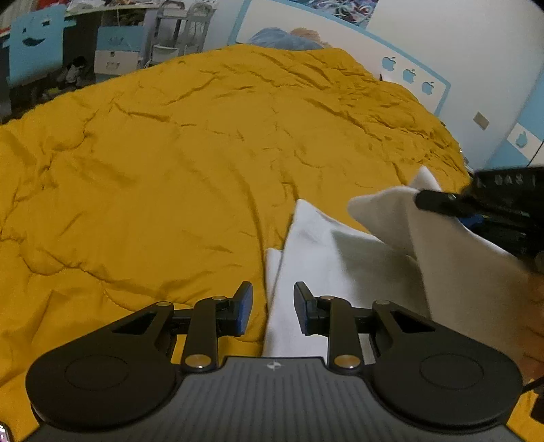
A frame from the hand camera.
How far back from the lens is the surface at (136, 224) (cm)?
24
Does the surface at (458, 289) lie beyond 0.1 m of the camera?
yep
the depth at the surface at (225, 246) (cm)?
26
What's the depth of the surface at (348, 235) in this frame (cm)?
33
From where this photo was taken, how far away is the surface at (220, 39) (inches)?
54
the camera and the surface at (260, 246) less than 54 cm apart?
yep
